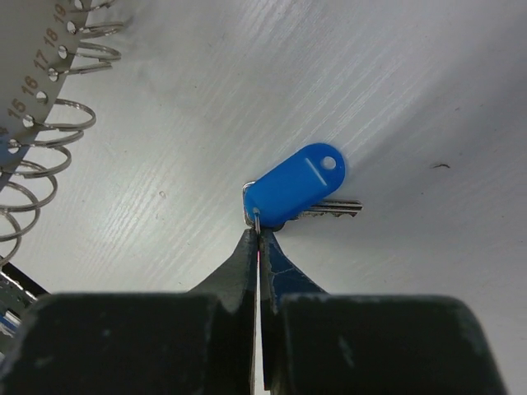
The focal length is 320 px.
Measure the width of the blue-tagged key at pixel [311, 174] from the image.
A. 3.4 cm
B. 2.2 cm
B. 2.2 cm
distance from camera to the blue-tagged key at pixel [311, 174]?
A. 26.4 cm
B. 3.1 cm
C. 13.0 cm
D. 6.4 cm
C. 13.0 cm
